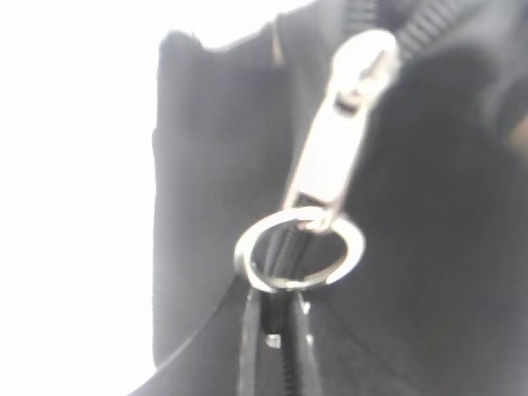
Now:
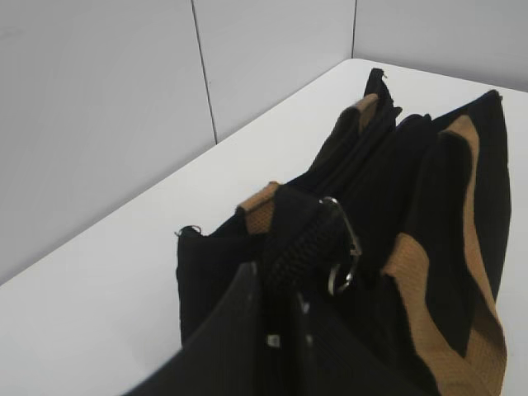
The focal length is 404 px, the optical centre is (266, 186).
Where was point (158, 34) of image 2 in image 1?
out of view
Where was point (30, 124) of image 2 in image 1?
out of view
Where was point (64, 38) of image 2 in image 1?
out of view
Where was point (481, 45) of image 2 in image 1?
out of view
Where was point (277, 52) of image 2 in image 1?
out of view
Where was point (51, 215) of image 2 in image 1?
out of view
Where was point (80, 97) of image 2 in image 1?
out of view
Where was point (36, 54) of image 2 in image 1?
out of view
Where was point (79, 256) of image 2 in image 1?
out of view
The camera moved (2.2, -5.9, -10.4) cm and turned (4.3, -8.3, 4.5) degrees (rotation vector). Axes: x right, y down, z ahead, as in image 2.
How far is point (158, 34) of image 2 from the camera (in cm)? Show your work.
Match in image 1: out of view, so can't triangulate
Depth ≈ 46.8 cm
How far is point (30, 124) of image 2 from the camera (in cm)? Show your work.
Match in image 1: out of view, so can't triangulate
Depth ≈ 39.0 cm
